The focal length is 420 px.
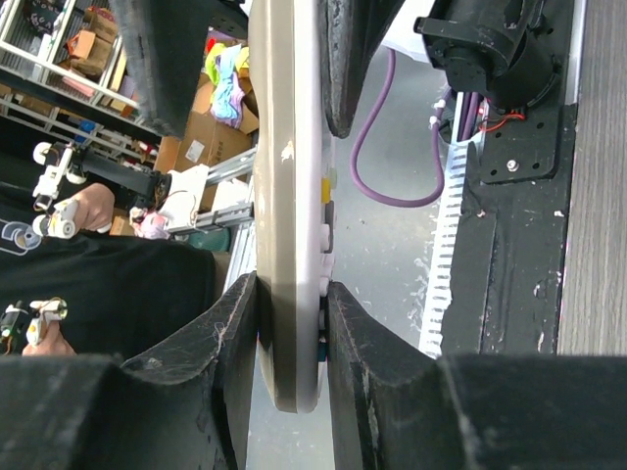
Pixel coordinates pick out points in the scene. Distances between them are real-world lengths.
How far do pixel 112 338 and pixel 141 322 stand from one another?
0.07 m

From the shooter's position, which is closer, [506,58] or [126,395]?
[126,395]

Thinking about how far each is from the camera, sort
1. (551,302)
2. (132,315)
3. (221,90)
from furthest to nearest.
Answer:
(221,90) → (132,315) → (551,302)

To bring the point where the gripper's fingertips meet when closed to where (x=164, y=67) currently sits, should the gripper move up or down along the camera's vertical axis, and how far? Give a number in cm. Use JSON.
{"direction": "up", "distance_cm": 6.3}

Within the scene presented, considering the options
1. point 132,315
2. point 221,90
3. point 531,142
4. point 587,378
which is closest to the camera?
point 587,378

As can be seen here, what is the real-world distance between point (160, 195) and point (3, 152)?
395.7 centimetres

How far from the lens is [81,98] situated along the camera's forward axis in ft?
11.14

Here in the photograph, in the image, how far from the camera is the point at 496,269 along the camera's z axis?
39.3 centimetres

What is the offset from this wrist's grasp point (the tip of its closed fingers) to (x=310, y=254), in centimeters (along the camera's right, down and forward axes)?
(0.6, -1.2, -3.2)

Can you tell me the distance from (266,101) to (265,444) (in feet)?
1.88

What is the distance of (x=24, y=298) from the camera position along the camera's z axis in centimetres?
82.6

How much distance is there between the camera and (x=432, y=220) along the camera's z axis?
0.47 metres

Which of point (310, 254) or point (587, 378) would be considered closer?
point (587, 378)

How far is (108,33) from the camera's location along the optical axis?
328.5 centimetres

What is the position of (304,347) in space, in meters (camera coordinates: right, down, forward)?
(-0.003, 0.033, 0.124)

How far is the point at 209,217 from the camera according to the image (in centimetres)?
89.1

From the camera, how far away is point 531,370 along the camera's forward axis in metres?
0.03

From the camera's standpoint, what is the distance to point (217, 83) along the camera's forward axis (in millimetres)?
2805

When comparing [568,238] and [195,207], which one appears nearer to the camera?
[568,238]

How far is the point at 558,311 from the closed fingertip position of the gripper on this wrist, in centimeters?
28.7

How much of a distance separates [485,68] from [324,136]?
0.29m

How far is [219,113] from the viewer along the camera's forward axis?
272.0cm

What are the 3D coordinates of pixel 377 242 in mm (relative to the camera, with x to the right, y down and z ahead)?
(78, 9, 522)

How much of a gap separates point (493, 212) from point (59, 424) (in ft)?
1.40

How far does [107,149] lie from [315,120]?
4596mm

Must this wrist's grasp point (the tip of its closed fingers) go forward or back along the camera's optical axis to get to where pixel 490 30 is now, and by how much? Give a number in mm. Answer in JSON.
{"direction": "forward", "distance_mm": 169}

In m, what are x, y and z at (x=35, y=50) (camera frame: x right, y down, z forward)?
(-2.082, -1.384, 3.085)
